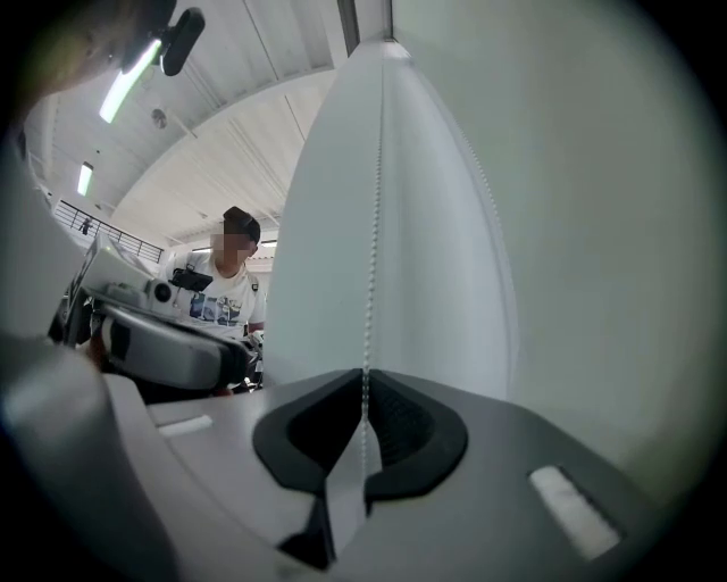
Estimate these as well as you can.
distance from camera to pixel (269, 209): 261.6 centimetres
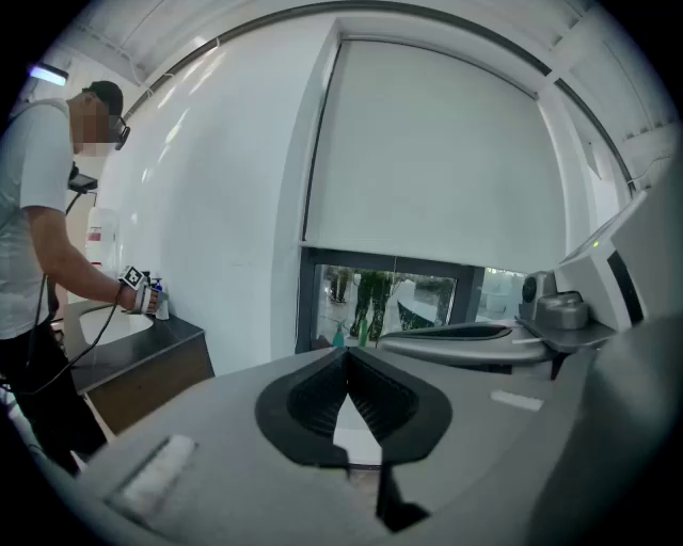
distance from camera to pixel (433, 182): 53.3 centimetres
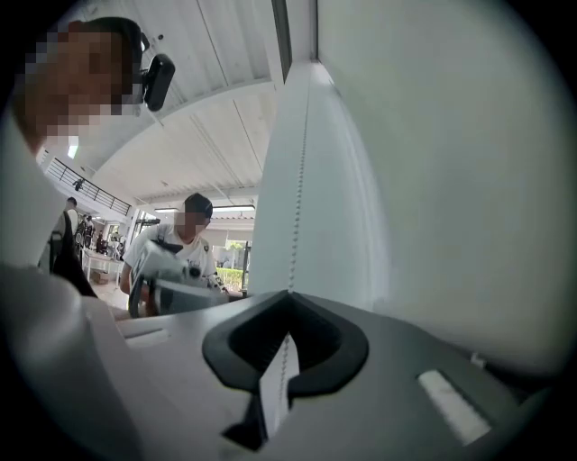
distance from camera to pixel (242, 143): 179.3 centimetres
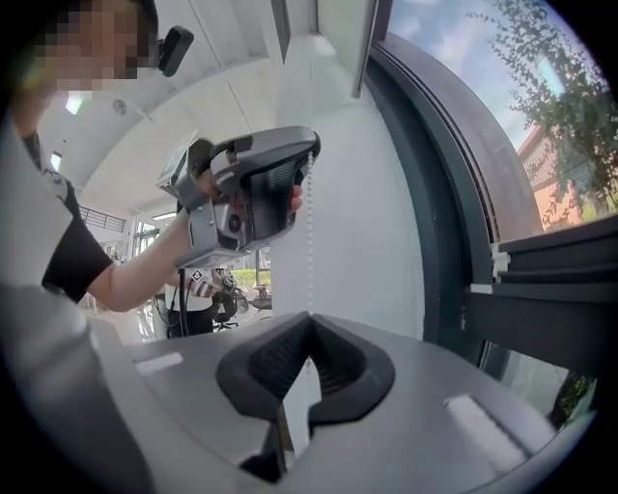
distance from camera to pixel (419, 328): 17.4 centimetres
